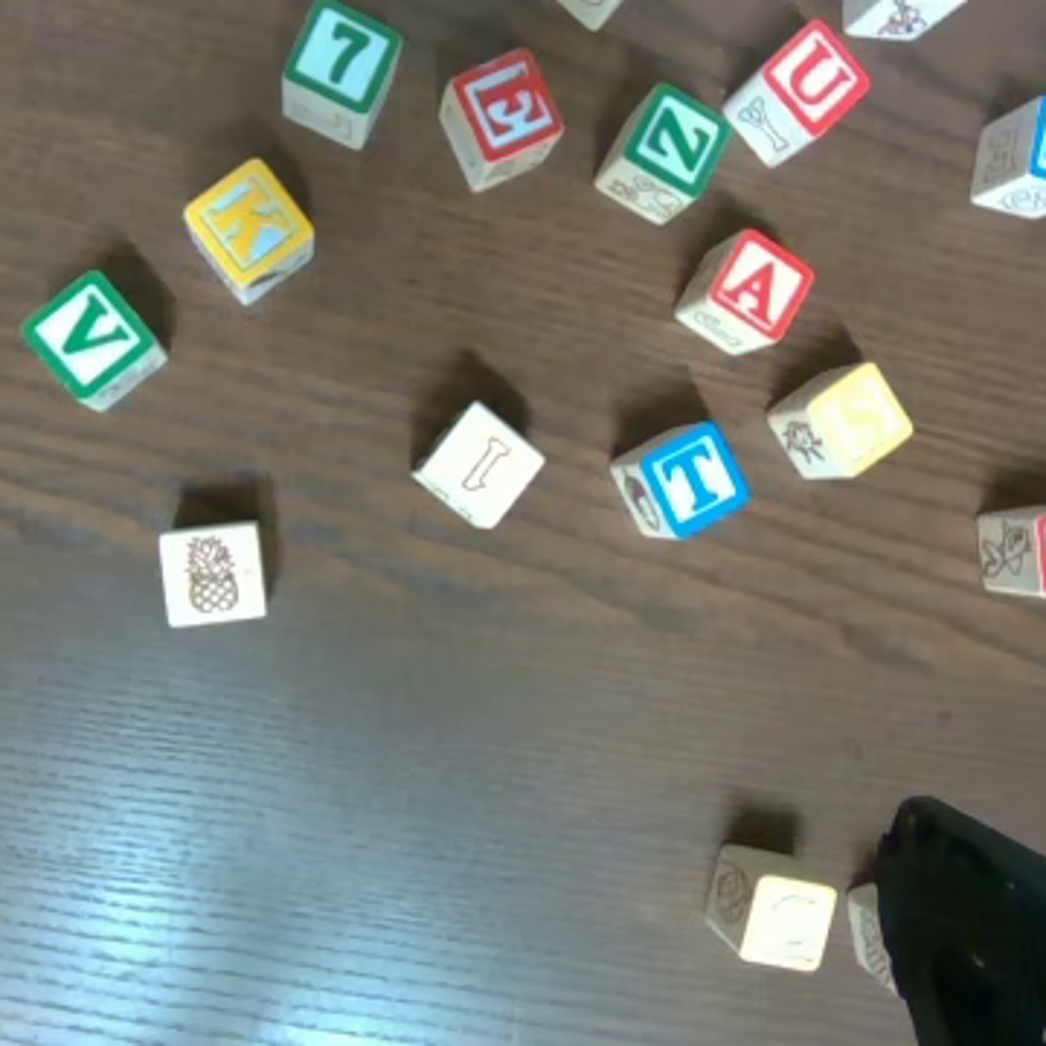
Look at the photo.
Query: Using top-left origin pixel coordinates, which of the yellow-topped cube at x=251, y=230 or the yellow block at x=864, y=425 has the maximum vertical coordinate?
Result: the yellow block
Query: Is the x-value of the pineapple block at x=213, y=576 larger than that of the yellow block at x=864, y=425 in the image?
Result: no
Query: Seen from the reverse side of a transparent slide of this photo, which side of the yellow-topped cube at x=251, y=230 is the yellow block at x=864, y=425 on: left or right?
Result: left
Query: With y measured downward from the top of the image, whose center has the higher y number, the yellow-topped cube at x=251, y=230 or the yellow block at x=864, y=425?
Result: the yellow block
